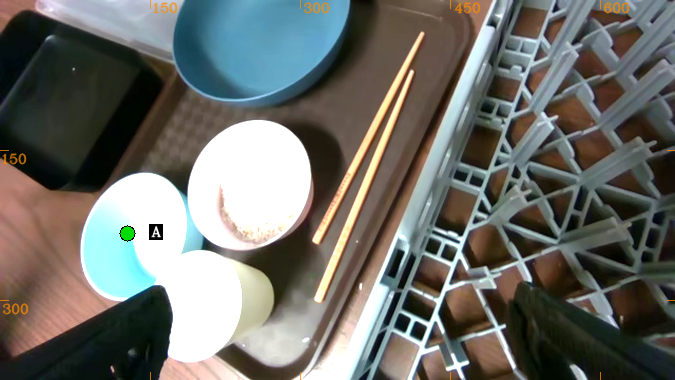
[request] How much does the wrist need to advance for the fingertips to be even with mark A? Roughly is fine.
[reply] 10 inches
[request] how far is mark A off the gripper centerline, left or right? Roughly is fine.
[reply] Left by 9 inches
